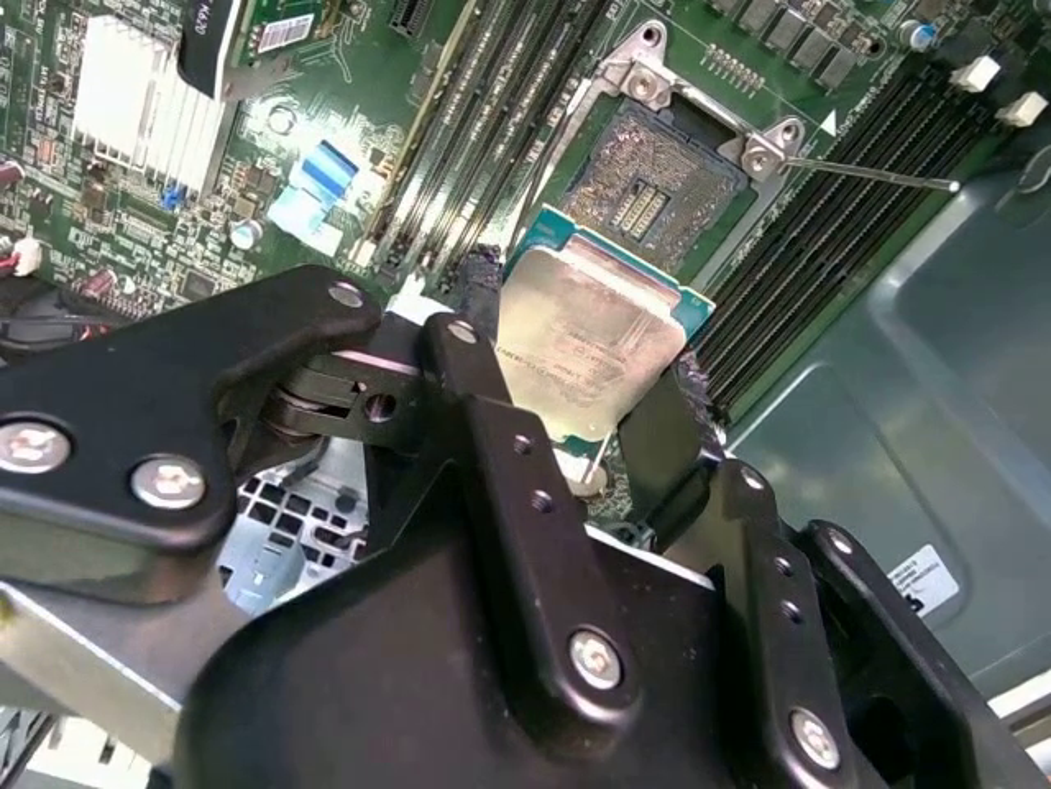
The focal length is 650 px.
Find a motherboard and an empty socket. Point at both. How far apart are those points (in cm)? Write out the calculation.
Motherboard: at (353, 99), depth ≈ 21.5 cm
Empty socket: at (665, 173), depth ≈ 22.0 cm
Offset in the image plane ≈ 10.7 cm
Depth offset = 22.0 − 21.5 = 0.5 cm
Distance = √(offset in the image plane² + depth offset²) = √(10.7² + 0.5²) = 10.7 cm
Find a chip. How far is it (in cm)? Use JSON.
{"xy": [592, 337], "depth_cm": 14.4}
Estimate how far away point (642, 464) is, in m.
0.145
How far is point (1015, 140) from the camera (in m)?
0.210
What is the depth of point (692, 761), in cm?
6.6
